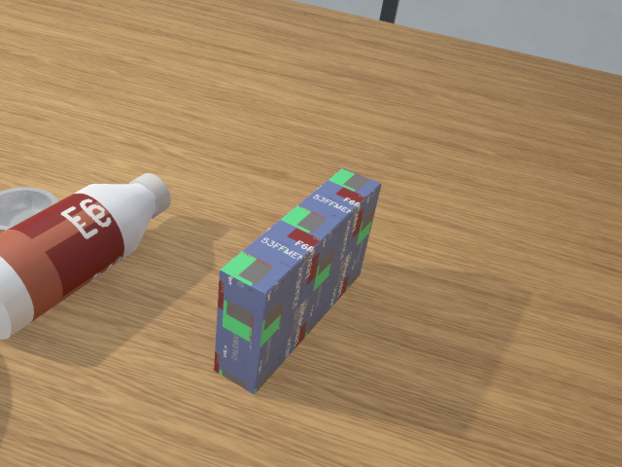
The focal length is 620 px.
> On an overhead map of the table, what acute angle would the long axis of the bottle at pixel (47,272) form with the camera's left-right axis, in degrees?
59
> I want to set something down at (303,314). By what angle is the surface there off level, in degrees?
90
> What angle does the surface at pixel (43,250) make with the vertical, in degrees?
56
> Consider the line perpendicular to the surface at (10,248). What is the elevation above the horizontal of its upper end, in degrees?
81
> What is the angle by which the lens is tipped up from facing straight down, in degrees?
53
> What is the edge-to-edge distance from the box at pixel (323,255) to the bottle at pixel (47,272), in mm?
96
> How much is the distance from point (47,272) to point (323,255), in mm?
158
